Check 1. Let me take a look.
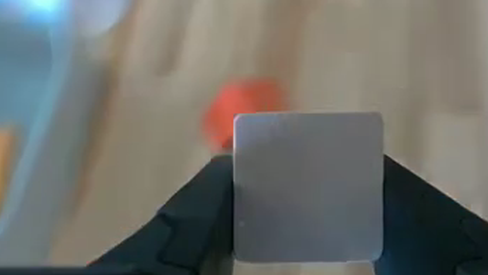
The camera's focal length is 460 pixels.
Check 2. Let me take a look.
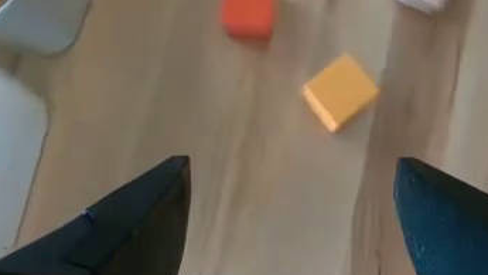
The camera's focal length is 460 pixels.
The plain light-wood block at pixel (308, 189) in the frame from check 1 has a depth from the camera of 9cm.
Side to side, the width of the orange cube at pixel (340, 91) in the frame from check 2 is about 4cm.
